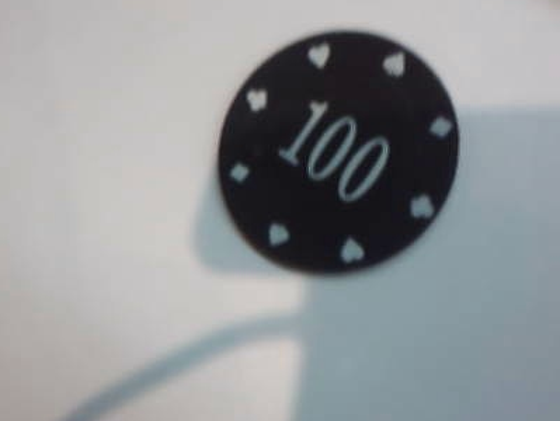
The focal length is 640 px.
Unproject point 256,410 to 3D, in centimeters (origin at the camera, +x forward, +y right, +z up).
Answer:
(10.3, -0.4, -3.3)

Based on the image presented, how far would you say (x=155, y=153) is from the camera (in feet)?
0.37

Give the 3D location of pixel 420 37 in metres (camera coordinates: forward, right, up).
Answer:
(0.103, 0.022, 0.027)

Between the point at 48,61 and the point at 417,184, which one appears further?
the point at 48,61

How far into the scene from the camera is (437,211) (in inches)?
3.89

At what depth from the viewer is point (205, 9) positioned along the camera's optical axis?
113 millimetres

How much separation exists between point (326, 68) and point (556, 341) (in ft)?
0.18

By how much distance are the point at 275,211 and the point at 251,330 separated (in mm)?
20

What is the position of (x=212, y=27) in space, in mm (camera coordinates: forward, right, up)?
(112, -12, 32)

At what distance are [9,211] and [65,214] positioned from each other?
0.040ft

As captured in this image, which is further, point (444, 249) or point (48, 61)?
point (48, 61)

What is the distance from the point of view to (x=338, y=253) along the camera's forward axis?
102 millimetres

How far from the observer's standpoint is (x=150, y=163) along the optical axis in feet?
0.37

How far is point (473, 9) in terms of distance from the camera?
0.10 metres

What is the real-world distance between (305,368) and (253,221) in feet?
0.08

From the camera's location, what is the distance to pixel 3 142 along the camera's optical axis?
12.1 centimetres

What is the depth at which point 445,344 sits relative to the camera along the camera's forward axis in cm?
9.7

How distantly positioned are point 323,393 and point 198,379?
0.02 meters

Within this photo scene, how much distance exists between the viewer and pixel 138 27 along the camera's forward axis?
11.6cm
